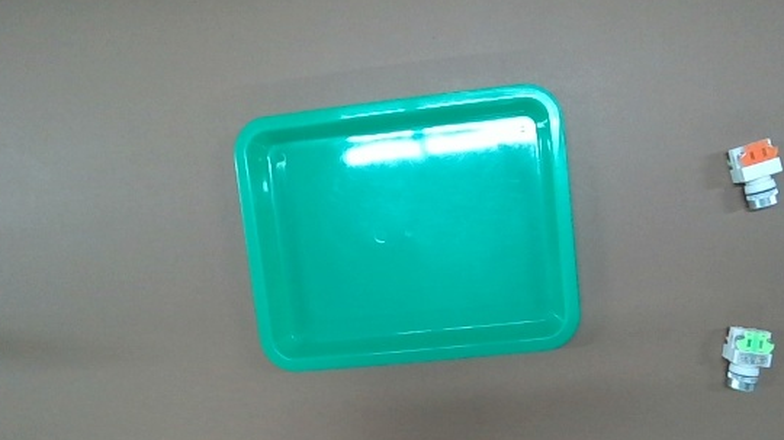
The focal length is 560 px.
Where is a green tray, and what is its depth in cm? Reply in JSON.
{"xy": [408, 221], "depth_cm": 59.2}
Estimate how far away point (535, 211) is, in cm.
58.2
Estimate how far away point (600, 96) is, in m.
0.567
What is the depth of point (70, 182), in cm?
61.5
